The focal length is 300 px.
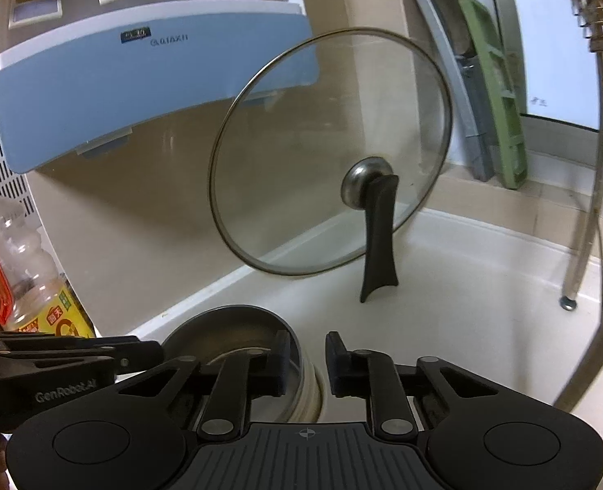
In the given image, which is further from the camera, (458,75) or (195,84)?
(458,75)

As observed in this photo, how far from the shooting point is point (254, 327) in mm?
195

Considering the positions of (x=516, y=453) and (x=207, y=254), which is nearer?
(x=516, y=453)

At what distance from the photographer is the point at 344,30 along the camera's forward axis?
22.3 centimetres

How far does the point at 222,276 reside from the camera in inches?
14.74

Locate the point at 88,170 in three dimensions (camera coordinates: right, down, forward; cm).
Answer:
(-20.2, -7.4, 23.5)

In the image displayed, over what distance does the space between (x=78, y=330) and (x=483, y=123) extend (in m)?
0.611

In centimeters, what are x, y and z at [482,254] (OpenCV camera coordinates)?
(27.4, 1.0, 40.7)

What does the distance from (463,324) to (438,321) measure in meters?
0.031

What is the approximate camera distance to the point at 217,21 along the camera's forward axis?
20.9 centimetres

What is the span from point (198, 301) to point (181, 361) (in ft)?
0.895

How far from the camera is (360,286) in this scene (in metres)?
0.417

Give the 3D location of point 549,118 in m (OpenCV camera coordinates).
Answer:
(0.424, -0.229, 0.365)

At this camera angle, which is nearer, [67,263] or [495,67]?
[67,263]

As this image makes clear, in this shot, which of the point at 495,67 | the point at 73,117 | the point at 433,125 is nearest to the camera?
the point at 73,117

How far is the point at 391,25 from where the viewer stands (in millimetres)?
357

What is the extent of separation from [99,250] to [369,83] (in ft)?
1.441

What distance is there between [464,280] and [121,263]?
1.411 feet

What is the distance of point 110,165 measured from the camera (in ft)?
0.815

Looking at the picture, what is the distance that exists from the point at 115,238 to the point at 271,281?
213 millimetres

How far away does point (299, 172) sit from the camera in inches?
16.23

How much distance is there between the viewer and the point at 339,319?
0.364m

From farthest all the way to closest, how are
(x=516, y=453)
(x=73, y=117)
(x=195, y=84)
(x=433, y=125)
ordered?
(x=433, y=125), (x=195, y=84), (x=73, y=117), (x=516, y=453)
